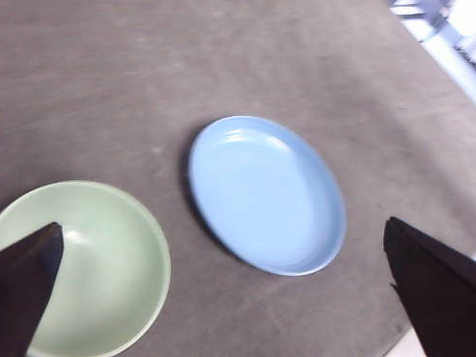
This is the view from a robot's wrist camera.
shift to point the gripper at the green bowl seen at (108,295) ... left: 9.9 cm, then down: 19.0 cm
axial distance tip to the green bowl seen at (108,295) ... 19.0 cm
forward TCP travel left to the blue plate seen at (268,196) ... 34.4 cm
left or right from the jaws to the blue plate seen at (268,196) ... right
